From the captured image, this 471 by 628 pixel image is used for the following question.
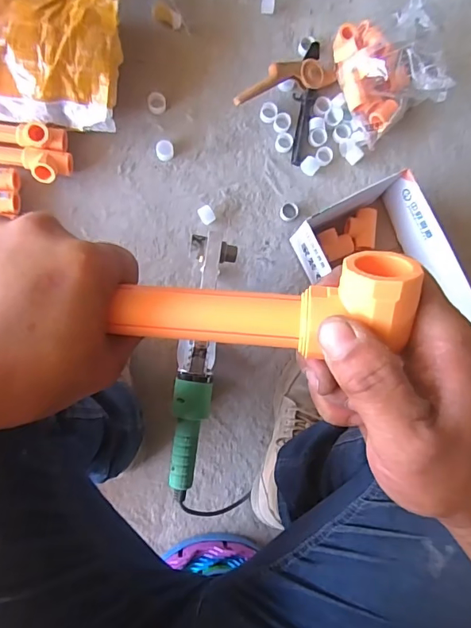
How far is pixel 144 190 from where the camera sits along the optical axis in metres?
0.770

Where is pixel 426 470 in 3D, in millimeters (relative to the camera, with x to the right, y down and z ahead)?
(77, 63, 179)

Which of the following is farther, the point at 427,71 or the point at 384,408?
the point at 427,71

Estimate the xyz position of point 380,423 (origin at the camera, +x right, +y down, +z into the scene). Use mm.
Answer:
(59, 45, 184)

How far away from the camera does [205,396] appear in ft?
2.077

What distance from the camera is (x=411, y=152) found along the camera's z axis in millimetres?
823

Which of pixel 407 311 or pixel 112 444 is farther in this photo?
pixel 112 444

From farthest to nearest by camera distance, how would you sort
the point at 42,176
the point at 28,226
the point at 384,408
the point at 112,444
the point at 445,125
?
the point at 445,125
the point at 42,176
the point at 112,444
the point at 28,226
the point at 384,408

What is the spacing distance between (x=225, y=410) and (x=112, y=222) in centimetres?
35.6

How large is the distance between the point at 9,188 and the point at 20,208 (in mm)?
31

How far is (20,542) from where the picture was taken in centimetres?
25.4

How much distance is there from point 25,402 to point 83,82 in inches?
24.86

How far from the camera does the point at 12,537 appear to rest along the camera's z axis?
9.81 inches

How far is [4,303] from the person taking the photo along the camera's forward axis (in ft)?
0.627

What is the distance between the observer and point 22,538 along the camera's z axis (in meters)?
0.255

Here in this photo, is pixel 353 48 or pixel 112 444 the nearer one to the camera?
pixel 112 444

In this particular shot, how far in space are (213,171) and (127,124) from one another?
155 mm

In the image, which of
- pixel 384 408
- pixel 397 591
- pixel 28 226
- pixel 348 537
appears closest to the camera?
pixel 384 408

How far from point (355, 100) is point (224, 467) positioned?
63.9 centimetres

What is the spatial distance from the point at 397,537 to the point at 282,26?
835mm

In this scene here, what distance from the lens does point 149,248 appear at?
765 millimetres

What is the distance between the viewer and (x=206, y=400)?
63.5 centimetres

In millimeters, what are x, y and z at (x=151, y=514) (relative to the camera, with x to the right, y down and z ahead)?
(-133, 317, 713)
